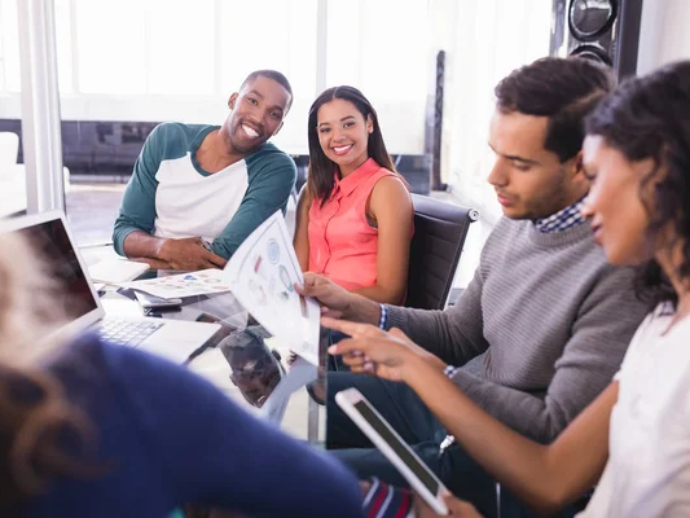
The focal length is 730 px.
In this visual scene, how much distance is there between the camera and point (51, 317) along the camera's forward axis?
26.8 inches

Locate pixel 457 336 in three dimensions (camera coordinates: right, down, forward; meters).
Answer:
(0.27, 0.19, 1.78)

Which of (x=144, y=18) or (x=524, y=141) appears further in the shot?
(x=144, y=18)

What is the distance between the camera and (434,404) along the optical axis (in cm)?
123

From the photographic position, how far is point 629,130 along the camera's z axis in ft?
3.39

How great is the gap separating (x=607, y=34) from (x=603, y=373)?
6.42ft

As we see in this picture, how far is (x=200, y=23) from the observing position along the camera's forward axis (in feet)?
14.8

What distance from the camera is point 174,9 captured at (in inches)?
178

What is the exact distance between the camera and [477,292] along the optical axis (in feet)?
5.76

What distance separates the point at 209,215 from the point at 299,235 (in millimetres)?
393

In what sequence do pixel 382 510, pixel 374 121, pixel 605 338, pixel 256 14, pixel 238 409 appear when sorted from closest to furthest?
pixel 238 409 < pixel 382 510 < pixel 605 338 < pixel 374 121 < pixel 256 14

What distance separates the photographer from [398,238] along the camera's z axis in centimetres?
241

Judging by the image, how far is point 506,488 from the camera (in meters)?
1.23

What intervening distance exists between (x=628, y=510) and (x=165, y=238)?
200 centimetres

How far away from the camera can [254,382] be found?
4.57ft

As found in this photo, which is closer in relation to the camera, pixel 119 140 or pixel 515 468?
pixel 515 468

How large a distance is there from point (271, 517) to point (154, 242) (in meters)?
2.11

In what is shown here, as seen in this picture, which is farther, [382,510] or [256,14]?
[256,14]

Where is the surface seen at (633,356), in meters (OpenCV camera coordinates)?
(0.43, 0.15, 1.10)

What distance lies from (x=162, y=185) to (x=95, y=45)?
209cm

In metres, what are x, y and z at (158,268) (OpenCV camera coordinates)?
(-0.63, 0.03, 2.48)

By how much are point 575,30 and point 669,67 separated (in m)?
1.93

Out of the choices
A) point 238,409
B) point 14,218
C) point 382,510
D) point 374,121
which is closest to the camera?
point 238,409
